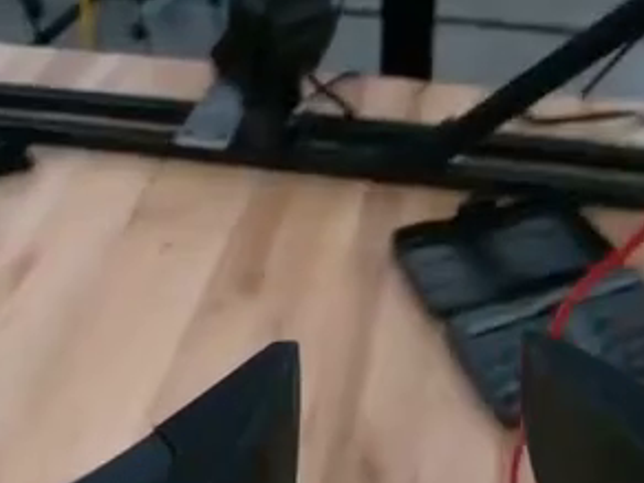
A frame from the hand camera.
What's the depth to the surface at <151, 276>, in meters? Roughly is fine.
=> About 0.56 m.
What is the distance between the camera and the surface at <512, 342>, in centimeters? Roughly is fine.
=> Maybe 47 cm.
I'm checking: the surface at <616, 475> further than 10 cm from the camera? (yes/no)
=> no
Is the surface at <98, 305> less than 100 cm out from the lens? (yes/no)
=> yes
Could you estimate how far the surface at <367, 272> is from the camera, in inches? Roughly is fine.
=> Roughly 22 in.
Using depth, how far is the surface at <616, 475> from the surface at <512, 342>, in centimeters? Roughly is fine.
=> They're about 41 cm apart.
